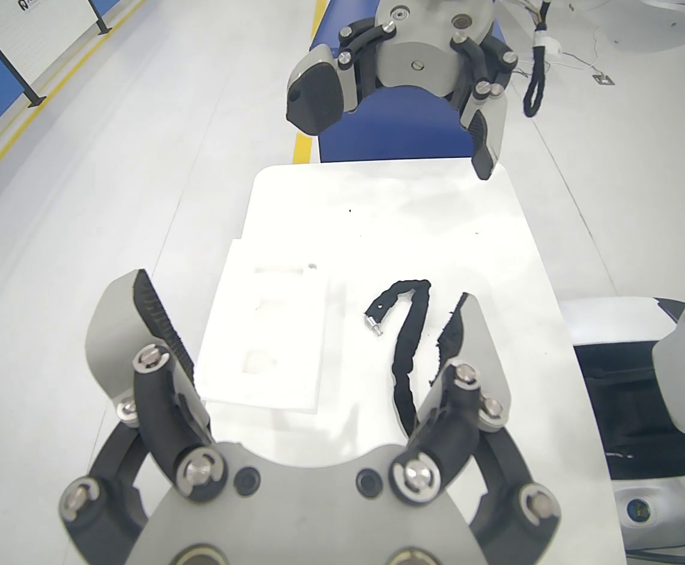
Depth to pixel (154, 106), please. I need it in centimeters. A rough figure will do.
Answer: 198 centimeters
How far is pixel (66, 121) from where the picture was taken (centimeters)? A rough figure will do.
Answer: 198 centimeters
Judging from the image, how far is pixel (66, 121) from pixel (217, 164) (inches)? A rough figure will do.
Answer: 65 inches
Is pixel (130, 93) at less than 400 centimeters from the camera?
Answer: yes
